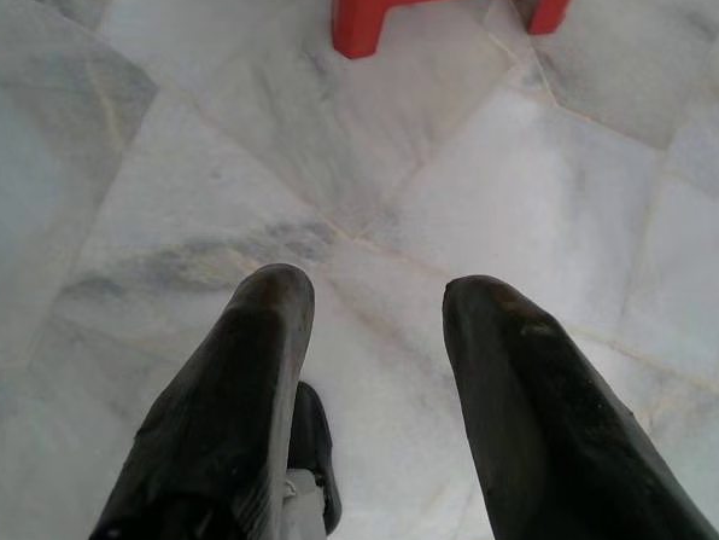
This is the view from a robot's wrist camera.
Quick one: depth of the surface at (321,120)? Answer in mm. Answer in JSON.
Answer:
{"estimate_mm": 693}
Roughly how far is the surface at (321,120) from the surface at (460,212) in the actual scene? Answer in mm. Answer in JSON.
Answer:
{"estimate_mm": 236}
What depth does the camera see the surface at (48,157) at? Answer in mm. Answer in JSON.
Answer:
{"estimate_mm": 683}
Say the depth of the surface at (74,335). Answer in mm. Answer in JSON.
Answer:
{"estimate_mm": 662}
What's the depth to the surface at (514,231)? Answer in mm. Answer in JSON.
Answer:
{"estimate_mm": 688}
